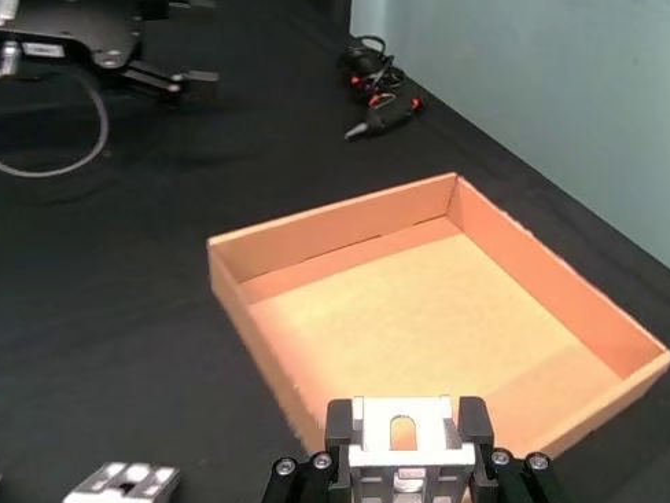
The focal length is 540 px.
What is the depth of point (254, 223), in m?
0.406
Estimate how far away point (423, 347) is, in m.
0.335
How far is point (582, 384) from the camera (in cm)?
33.2
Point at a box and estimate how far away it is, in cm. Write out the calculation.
Position in the image: (401, 292)
Edge pixels: (264, 377), (595, 289)
Size in the image = sqrt((595 - 264)**2 + (377 - 289)**2) = 342 px
Real size ~ 21.3 cm
Depth = focal length * real size / size in the image = 540 * 21.3 / 342 = 33.6 cm
